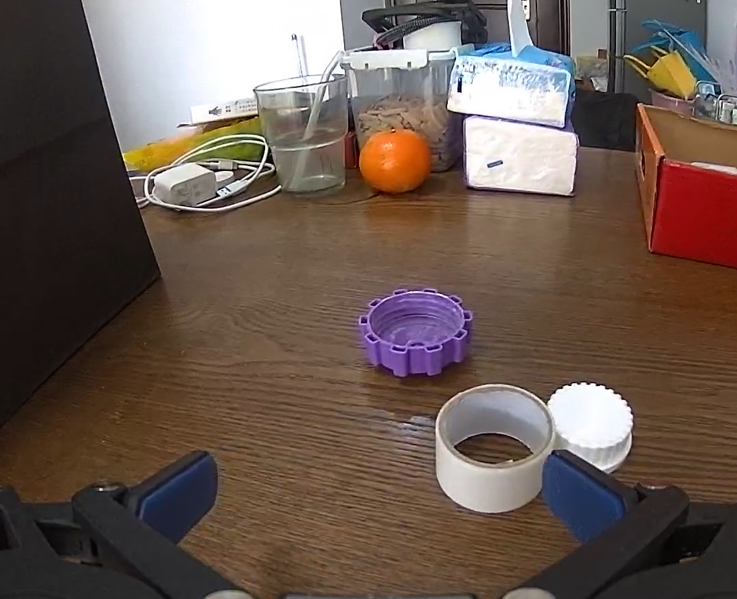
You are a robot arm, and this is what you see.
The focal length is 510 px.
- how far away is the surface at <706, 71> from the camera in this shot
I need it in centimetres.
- 179.7 cm.
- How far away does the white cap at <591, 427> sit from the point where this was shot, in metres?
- 0.182 m.
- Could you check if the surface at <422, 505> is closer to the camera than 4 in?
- No.
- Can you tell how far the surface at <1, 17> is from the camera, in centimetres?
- 20.3 cm.
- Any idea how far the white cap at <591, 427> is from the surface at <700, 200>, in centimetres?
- 20.9 cm.
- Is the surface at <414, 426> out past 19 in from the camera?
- No.
